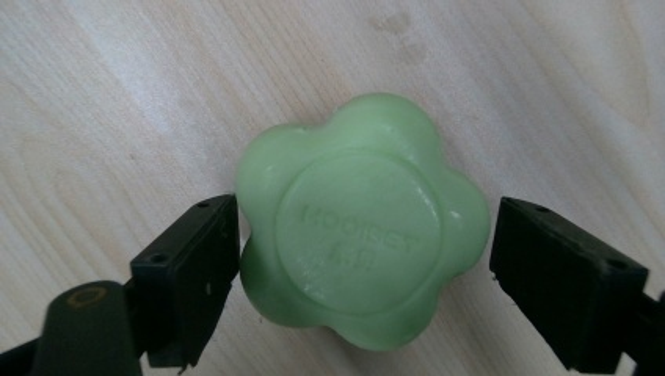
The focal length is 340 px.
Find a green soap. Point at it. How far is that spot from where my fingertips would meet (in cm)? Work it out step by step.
Where the fingertips would meet: pixel (358, 207), depth ≈ 11.2 cm
Green soap: pixel (367, 218), depth ≈ 7.7 cm
Forward = object depth - fingertip depth = 7.7 - 11.2 = -3.5 cm
Right of the fingertips ≈ -0.1 cm
Down from the fingertips ≈ 0.0 cm
Straight-line distance = √(forward² + right² + down²) = √((-3.5)² + (-0.1)² + 0.0²) = 3.5 cm
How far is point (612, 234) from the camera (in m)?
0.113
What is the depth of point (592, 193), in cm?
11.1
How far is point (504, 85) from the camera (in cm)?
10.7
